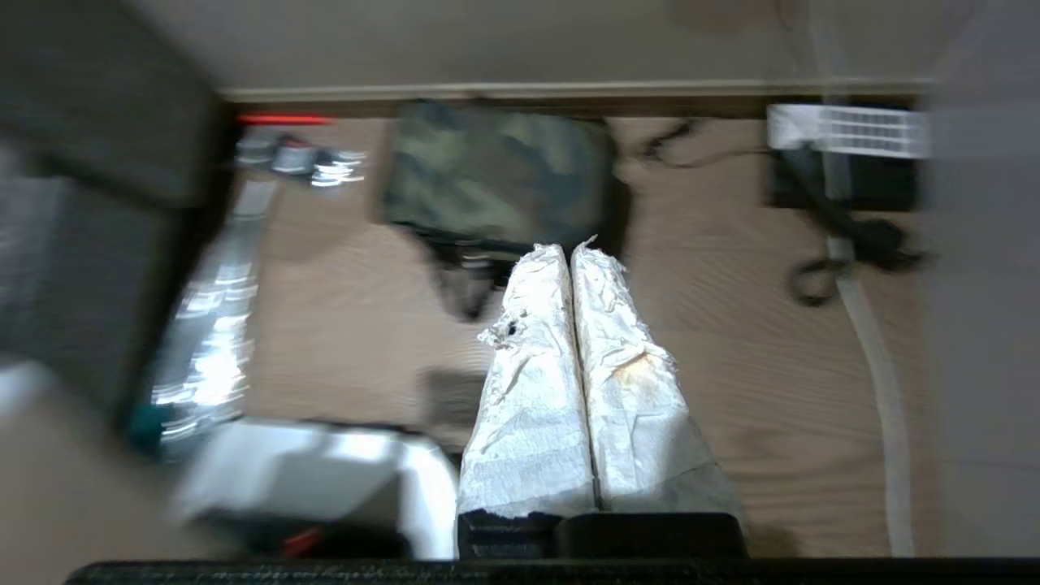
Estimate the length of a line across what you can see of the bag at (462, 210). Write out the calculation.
Actual size ≈ 30.0 cm
Endpoints: (383, 199), (599, 229)
Size in the image = √((599 − 383)² + (229 − 199)²) = 218 px
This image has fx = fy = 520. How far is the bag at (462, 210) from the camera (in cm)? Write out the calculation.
Depth = focal length × actual size ÷ size in the image = 520 × 30.0 ÷ 218 = 71.6 cm
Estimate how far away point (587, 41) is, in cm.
73.5
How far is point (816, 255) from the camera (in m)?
0.77
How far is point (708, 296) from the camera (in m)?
0.79
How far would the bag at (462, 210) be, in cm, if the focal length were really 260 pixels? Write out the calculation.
Depth = focal length × actual size ÷ size in the image = 260 × 30.0 ÷ 218 = 35.8 cm
